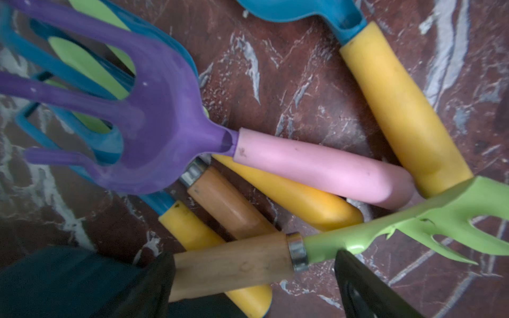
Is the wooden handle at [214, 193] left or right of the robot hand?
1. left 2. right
1

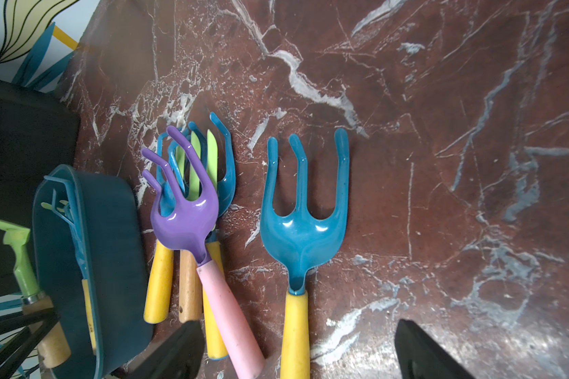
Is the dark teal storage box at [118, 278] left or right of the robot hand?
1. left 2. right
1

